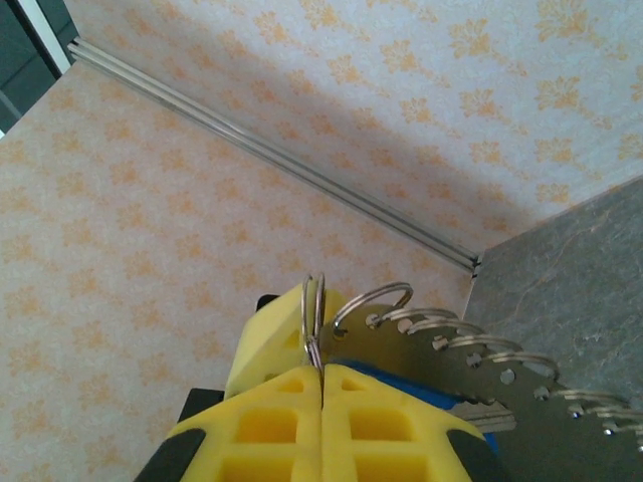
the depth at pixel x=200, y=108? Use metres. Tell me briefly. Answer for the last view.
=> From the lens, pixel x=200, y=108 is about 0.813m away.
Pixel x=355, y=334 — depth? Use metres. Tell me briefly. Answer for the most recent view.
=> The range from the camera to pixel x=355, y=334 is 0.116m.
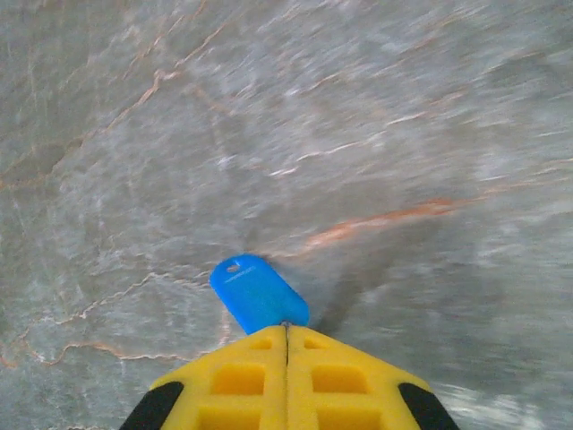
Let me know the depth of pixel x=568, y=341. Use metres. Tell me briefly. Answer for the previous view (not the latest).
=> Looking through the camera, pixel x=568, y=341 is about 0.476m away.
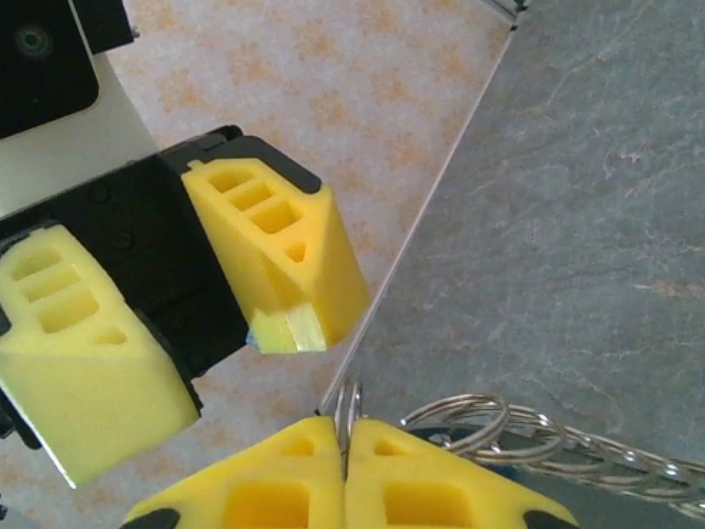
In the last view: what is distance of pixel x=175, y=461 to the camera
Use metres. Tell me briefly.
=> The distance between the lens and pixel x=175, y=461 is 0.833m.
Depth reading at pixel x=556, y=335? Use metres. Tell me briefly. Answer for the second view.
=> The camera is separated from pixel x=556, y=335 by 0.104m.
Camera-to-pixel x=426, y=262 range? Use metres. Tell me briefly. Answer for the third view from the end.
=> Looking through the camera, pixel x=426, y=262 is about 0.857m away.
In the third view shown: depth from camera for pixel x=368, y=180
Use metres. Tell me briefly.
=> Pixel x=368, y=180 is at a depth of 0.801m.
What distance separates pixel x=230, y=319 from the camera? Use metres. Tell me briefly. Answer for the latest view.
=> Along the camera's viewing axis, pixel x=230, y=319 is 0.176m out.
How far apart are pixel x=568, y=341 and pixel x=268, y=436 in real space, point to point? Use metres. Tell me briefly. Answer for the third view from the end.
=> The segment joining pixel x=568, y=341 and pixel x=268, y=436 has a length of 0.515m.
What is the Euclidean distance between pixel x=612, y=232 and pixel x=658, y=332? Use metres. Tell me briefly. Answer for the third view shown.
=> The vector from pixel x=612, y=232 to pixel x=658, y=332 has a length of 0.098m.
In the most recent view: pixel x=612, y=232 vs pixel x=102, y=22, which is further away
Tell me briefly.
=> Comparing how far pixel x=612, y=232 and pixel x=102, y=22 are from the camera, the farther is pixel x=612, y=232.
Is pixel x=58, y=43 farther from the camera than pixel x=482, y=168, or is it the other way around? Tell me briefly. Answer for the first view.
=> Comparing pixel x=58, y=43 with pixel x=482, y=168, the object at greater depth is pixel x=58, y=43.
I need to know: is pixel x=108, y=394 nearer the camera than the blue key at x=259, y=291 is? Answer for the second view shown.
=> no
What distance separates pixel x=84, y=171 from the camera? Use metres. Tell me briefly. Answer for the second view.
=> Pixel x=84, y=171 has a depth from the camera of 0.175m.
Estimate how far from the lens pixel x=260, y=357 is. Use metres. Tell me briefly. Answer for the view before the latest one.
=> From the lens, pixel x=260, y=357 is about 0.073m away.
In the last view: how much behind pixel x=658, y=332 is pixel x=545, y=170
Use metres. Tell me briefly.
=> Subtracting the depth of pixel x=658, y=332 from that of pixel x=545, y=170 gives 0.169m.
